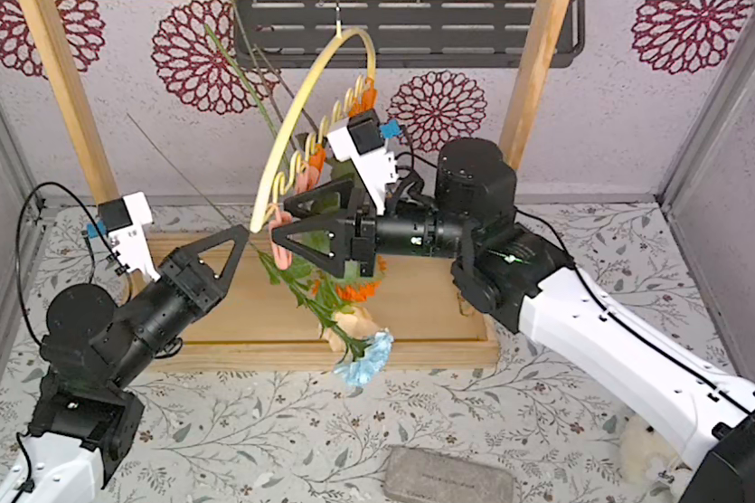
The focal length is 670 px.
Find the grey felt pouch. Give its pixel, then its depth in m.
(475, 492), 0.861 m
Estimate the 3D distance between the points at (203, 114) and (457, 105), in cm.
43.0
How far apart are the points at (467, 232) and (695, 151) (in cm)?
79.6
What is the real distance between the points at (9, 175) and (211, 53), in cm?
44.2
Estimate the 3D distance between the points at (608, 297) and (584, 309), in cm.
2.6
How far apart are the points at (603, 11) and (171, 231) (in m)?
0.78
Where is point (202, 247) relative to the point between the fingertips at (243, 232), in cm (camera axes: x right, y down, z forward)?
-3.9, 1.6, -2.9
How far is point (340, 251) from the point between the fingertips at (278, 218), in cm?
8.3
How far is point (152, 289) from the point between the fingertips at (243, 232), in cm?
11.6
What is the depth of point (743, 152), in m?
1.08
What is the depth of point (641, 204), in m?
1.25
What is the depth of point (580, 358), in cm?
56.0
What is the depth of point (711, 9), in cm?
100.5
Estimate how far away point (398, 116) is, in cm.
115.2
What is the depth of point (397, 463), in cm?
88.8
